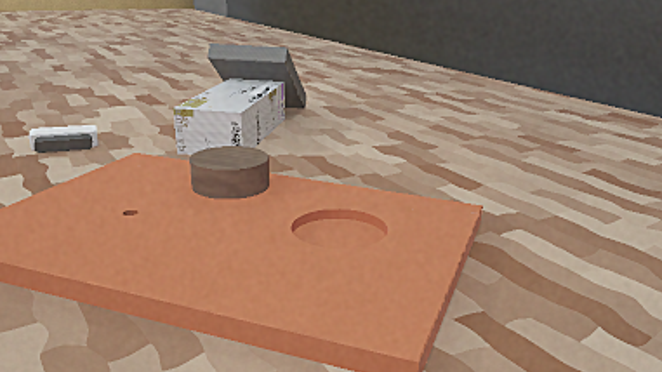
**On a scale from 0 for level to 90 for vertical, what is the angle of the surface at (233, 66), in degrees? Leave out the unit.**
38

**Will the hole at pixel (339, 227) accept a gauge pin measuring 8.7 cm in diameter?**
No

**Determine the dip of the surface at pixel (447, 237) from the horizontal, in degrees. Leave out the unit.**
0

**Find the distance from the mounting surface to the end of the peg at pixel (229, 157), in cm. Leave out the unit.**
1.5

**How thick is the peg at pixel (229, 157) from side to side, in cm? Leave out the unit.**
3.9

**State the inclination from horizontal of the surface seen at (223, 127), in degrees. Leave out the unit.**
90

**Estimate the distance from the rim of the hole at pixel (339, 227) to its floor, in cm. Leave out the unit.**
0.5

